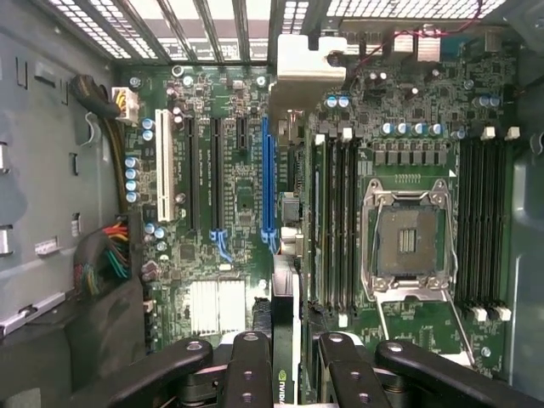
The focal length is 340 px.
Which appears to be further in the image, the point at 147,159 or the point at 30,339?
the point at 147,159

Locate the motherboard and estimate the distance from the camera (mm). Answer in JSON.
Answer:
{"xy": [230, 170], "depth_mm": 272}

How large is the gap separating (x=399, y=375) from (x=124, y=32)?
0.768 ft

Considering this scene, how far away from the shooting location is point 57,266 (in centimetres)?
19.1

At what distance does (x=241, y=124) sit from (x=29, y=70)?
0.136m

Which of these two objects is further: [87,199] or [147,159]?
[147,159]

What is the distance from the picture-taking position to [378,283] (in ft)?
0.907

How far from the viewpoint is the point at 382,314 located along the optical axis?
262mm

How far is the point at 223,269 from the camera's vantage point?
27.4 centimetres

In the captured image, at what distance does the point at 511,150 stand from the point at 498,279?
0.109 meters

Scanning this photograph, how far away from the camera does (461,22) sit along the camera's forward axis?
237mm

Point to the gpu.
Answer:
[288, 256]

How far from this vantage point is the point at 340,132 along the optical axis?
267 mm

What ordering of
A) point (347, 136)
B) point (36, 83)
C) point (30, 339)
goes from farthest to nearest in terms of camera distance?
point (347, 136) → point (36, 83) → point (30, 339)

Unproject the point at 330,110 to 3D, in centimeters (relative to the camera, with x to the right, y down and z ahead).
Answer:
(4.8, -7.9, 27.1)

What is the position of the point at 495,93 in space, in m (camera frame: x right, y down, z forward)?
(0.186, -0.095, 0.275)

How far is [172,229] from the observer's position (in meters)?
0.273

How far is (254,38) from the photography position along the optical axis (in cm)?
22.3

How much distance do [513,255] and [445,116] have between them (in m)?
0.132
